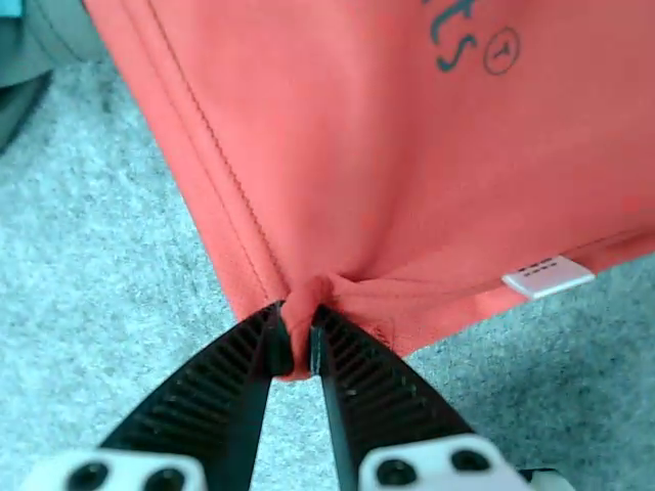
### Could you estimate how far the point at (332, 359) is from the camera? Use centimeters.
The camera is 10.4 centimeters from the point at (332, 359).

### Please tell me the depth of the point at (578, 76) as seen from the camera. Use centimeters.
The point at (578, 76) sits about 12.9 centimeters away.

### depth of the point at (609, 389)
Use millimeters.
Roughly 160 millimeters from the viewpoint.

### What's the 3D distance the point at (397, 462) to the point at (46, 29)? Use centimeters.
About 14.4 centimeters.

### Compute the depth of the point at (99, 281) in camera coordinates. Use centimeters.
Maybe 16.7 centimeters.

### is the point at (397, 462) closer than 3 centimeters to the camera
no

